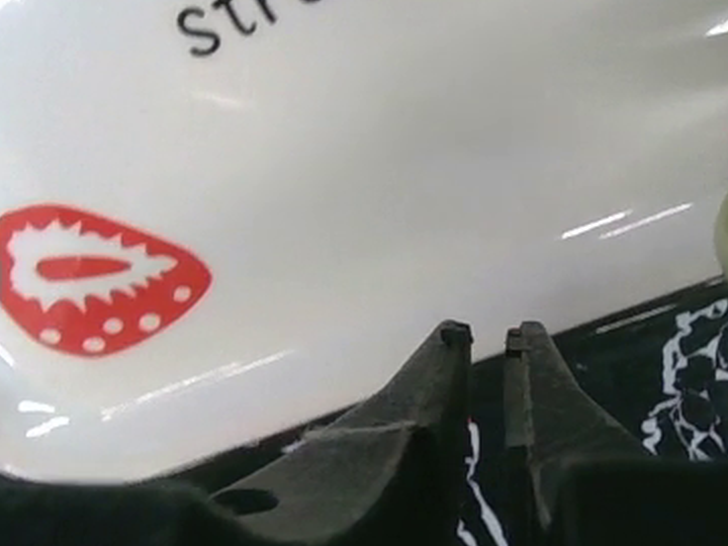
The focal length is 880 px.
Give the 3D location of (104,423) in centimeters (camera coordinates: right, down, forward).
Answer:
(-7.2, 4.2, 26.8)

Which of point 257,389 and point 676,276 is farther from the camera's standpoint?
point 257,389

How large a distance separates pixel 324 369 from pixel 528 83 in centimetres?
9.6

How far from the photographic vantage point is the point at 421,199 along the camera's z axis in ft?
0.707

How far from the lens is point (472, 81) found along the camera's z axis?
0.199 m

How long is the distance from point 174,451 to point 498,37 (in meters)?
0.147

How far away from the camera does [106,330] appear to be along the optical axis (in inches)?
10.07

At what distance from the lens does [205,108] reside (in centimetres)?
21.7

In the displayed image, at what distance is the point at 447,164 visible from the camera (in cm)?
21.0

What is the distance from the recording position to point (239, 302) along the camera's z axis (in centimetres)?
24.2

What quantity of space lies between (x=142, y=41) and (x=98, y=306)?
7.6 cm

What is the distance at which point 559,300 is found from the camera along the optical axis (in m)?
0.218

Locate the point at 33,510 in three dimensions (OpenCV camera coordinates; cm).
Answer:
(-1.2, 0.9, 3.7)

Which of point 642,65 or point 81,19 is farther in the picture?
point 81,19

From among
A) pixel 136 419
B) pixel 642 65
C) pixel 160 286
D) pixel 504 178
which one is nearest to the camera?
pixel 642 65

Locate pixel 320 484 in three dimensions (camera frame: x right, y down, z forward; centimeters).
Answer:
(-0.3, 1.9, 8.2)

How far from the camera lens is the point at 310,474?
85 millimetres

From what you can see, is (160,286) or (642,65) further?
(160,286)

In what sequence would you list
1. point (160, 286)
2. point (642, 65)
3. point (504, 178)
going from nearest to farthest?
point (642, 65)
point (504, 178)
point (160, 286)

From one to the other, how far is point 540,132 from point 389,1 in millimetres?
45

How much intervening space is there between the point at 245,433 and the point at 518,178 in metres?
0.106

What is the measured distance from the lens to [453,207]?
0.704 ft

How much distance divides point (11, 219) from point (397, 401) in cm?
16.8
